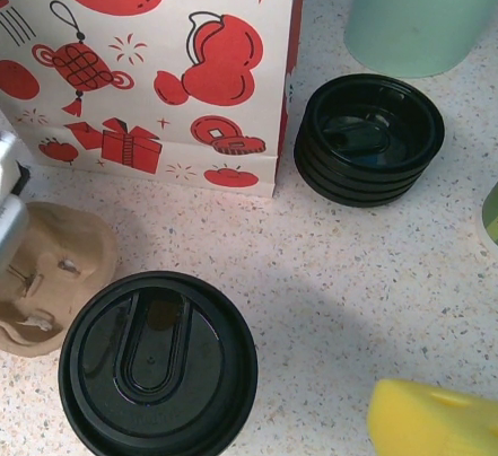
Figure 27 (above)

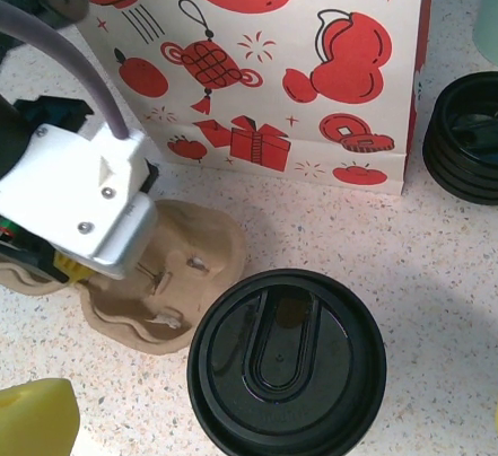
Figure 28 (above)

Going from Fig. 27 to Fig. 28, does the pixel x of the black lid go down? no
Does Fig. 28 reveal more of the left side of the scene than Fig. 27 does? yes
